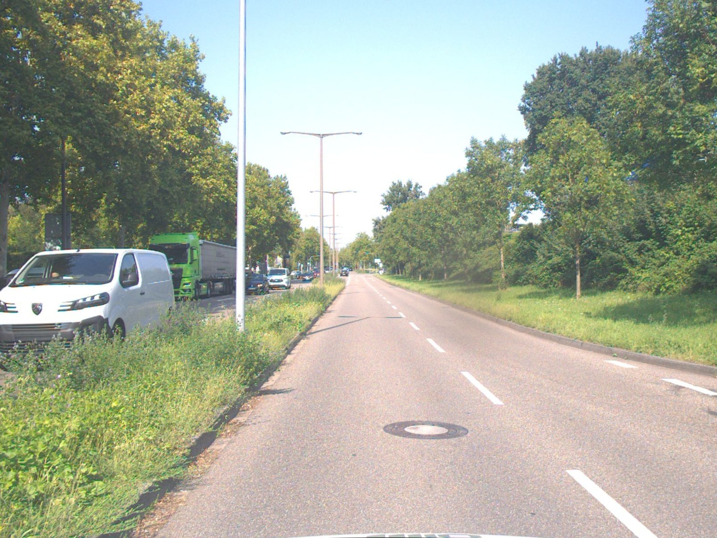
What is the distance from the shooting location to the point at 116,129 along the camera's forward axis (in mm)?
27768

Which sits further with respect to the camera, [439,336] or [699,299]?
[699,299]

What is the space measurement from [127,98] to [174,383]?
2124 cm

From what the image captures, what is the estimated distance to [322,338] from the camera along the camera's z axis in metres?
18.4

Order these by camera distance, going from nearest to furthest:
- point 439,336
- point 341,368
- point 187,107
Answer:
point 341,368, point 439,336, point 187,107

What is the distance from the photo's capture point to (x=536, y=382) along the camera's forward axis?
11.1 meters

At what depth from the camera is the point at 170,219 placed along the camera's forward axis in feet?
165

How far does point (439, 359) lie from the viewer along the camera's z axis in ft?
45.7

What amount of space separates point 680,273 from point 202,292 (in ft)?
92.3

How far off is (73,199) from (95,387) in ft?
121

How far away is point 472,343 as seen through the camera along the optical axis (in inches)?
695

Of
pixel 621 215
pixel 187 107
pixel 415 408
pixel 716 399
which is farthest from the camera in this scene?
pixel 187 107

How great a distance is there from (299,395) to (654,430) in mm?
4393

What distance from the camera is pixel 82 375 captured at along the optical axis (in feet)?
25.6

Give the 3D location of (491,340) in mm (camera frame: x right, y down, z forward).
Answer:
(3377, 1743, 18307)

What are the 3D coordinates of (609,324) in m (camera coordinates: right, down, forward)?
(6.34, 1.33, 18.03)

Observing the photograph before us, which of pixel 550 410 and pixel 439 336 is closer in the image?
pixel 550 410

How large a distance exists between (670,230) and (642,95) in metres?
16.5

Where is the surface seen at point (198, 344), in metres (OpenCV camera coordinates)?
(-2.15, 0.98, 9.86)

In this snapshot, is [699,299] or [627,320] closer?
[627,320]

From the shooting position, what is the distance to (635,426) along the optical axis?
774cm

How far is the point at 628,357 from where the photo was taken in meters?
14.1

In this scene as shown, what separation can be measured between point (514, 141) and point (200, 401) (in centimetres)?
4027
